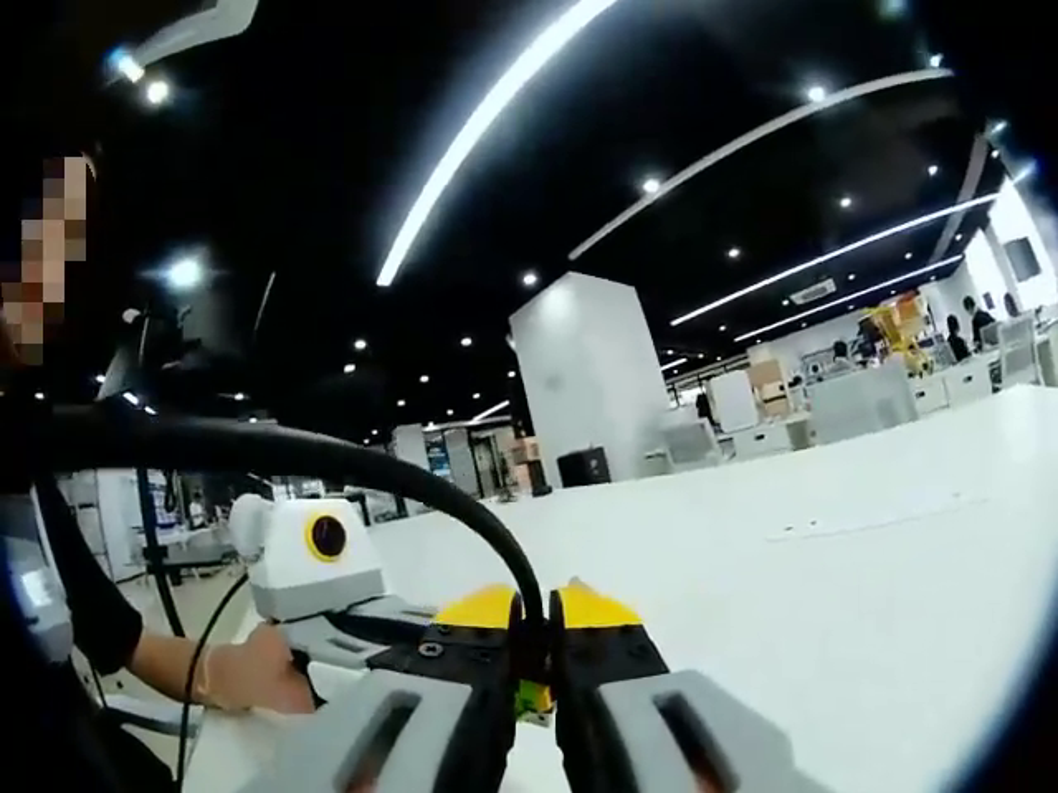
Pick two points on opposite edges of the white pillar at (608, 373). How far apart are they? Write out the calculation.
Physical size ≈ 142.8 cm
Endpoints: (525, 394), (657, 361)
Apparent size = √((657 − 525)² + (394 − 361)²) = 136 px
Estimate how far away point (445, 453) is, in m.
5.202
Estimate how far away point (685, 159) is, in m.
2.044
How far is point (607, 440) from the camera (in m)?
2.960
